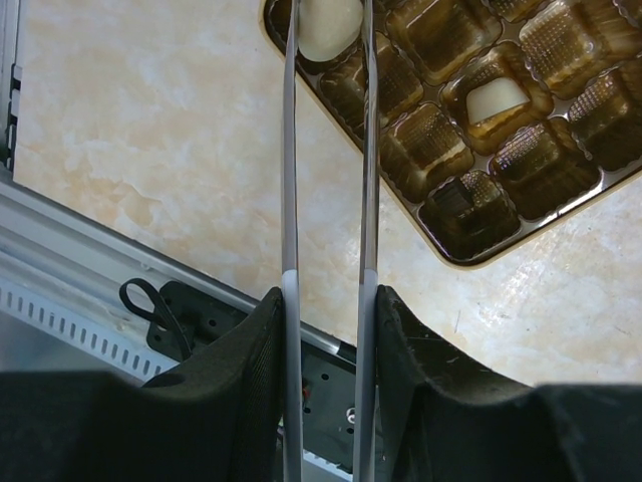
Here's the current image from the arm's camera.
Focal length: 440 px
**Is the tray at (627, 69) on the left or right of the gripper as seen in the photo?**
Right

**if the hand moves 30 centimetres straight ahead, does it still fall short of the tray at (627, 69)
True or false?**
False

